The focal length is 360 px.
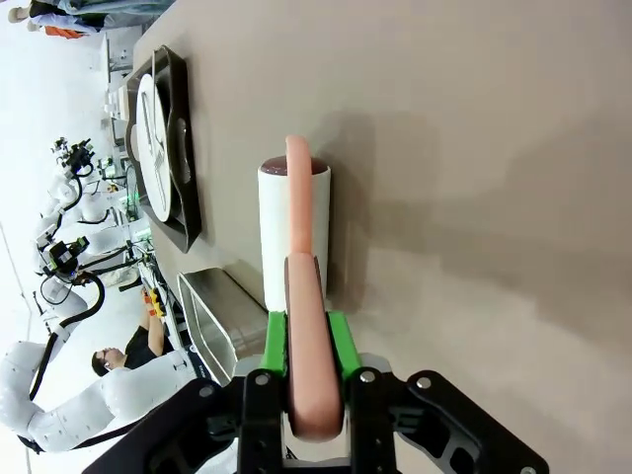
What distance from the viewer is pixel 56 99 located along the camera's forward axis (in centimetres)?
317.4

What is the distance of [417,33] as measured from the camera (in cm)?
14.4

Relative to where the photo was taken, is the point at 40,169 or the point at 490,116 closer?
the point at 490,116

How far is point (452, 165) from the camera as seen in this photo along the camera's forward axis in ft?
0.500

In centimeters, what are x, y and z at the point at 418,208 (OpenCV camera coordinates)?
(5.1, -1.7, 17.6)

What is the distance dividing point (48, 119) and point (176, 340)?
325.4cm

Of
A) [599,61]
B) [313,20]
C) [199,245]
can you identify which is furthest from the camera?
[199,245]

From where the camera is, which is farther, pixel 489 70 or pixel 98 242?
pixel 98 242

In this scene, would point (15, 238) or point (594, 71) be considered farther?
point (15, 238)

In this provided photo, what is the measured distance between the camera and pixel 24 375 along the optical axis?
672 mm

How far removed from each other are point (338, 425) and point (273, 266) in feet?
0.422

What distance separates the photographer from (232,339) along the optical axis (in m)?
0.310

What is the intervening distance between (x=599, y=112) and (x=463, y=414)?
0.113m

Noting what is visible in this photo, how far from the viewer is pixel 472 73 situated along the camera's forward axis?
130 millimetres

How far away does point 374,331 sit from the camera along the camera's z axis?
0.749ft

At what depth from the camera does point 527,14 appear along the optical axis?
100mm

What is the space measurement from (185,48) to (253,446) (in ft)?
1.483

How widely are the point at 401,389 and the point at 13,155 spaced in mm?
4614

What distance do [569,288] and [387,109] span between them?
0.402 ft

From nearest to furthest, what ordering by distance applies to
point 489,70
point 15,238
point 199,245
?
point 489,70 < point 199,245 < point 15,238

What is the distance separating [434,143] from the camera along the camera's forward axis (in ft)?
0.515

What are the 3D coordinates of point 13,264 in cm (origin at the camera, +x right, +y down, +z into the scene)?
(-368.0, 25.9, 319.3)

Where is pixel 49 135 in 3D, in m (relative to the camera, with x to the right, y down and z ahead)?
(-3.157, -1.265, 3.243)
